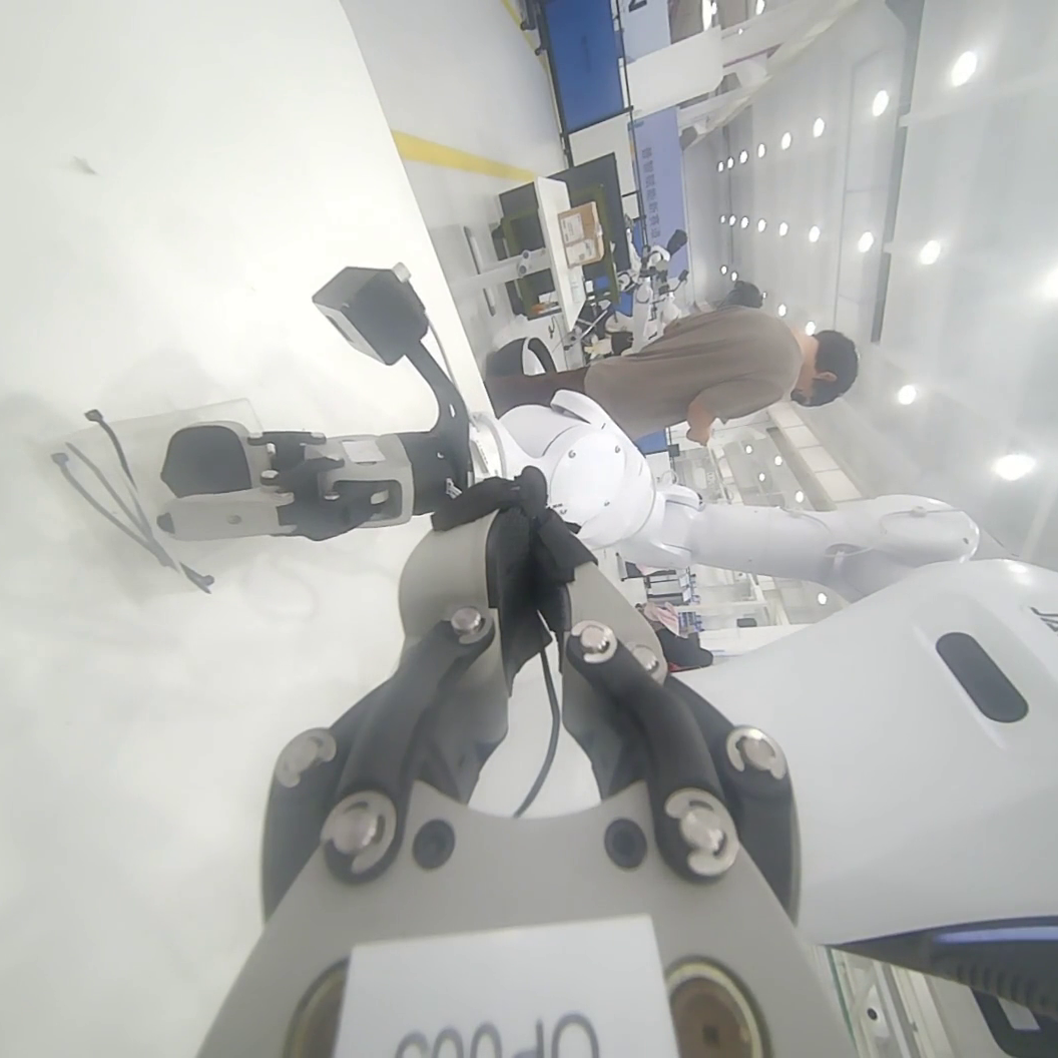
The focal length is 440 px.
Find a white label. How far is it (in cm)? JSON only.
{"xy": [581, 990], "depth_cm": 4.8}
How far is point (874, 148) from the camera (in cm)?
471.1
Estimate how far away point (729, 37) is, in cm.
500.9
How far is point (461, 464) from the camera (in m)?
0.295
